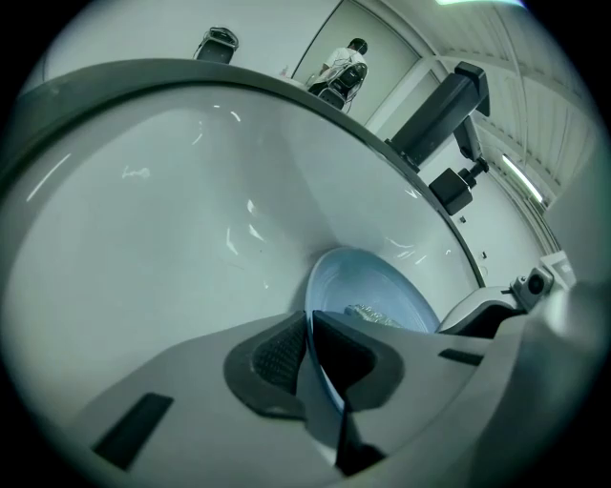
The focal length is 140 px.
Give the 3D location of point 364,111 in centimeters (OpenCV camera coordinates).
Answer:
(103.6, -231.5, 194.3)

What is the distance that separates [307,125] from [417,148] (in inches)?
5.80

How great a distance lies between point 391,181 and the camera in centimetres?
14.9

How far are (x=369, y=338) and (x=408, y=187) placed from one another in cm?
18.1

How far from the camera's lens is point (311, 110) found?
0.091 m

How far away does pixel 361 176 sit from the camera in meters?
0.139

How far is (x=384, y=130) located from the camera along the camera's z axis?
2158mm

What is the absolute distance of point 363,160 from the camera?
12.8 cm

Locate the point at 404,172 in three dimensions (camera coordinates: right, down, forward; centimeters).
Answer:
(11.7, -8.2, 14.3)

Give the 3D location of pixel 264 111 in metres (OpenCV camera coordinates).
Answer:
(-0.030, -0.096, 0.083)

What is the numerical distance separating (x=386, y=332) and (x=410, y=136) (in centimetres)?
21.5

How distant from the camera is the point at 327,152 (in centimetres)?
11.9

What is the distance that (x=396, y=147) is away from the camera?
15.1cm

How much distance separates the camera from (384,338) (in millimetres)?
63

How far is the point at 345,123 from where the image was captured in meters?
0.102
